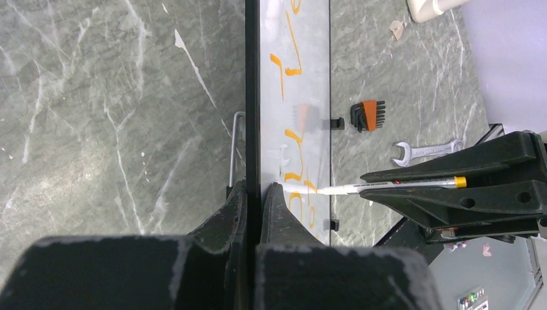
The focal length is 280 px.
**Need the farther of pixel 105,123 and pixel 407,168 from the camera.**
Pixel 105,123.

**As seen in the photo, which lies farther from the camera: pixel 495,81 or pixel 387,113?**
Pixel 495,81.

**Distance of pixel 458,271 from the lens, in cm? Round it.**
~62 centimeters.

